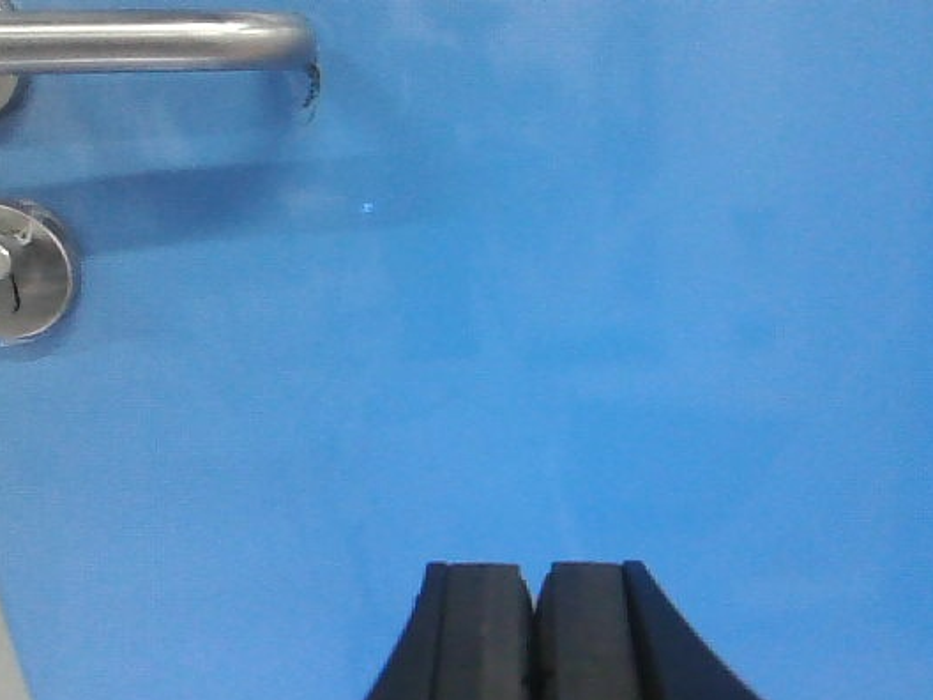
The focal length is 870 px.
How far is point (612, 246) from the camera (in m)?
0.381
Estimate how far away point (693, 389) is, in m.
0.407
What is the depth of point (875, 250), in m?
0.391
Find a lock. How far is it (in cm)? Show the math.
Location: (20, 251)
Edges: (22, 202), (22, 342)
Apparent size = 342 − 202 = 140 px
Real size ≈ 5.8 cm
Distance from the camera = focal length × real size ÷ apparent size = 870 × 5.8 ÷ 140 = 36.0 cm
